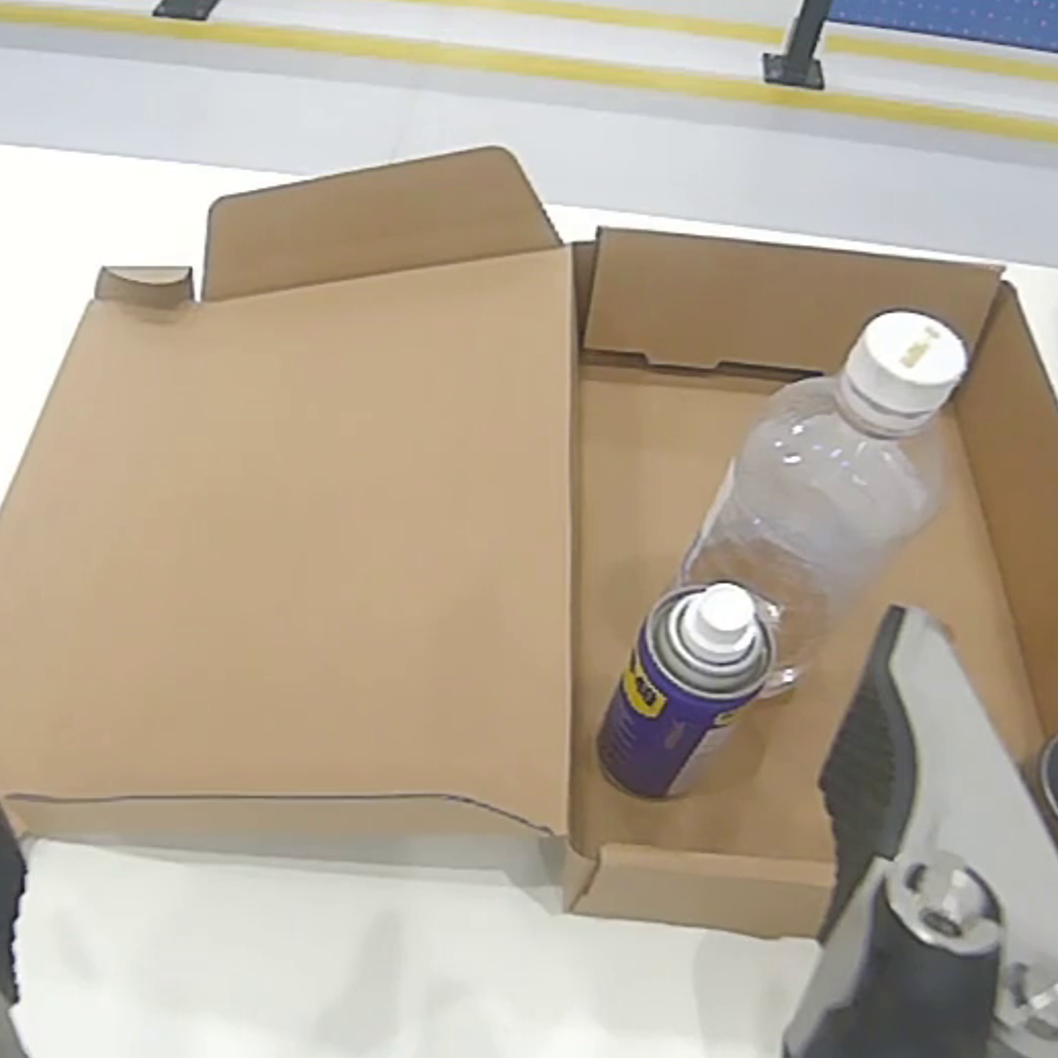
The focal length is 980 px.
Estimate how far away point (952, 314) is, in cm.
48.9
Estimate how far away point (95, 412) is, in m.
0.505
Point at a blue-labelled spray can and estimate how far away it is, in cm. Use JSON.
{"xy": [700, 655], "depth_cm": 31.9}
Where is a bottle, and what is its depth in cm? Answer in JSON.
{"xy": [838, 475], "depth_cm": 31.4}
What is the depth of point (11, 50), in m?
2.313
